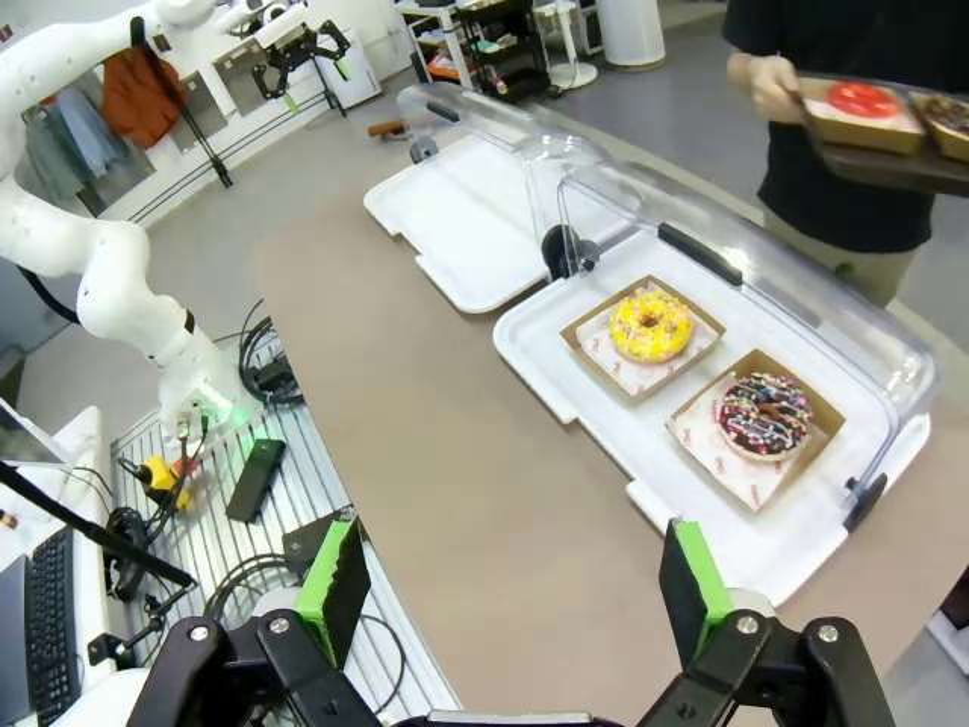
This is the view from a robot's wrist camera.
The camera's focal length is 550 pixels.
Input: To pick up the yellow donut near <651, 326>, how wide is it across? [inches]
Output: Approx. 3.7 in
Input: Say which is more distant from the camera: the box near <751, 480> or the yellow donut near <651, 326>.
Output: The yellow donut
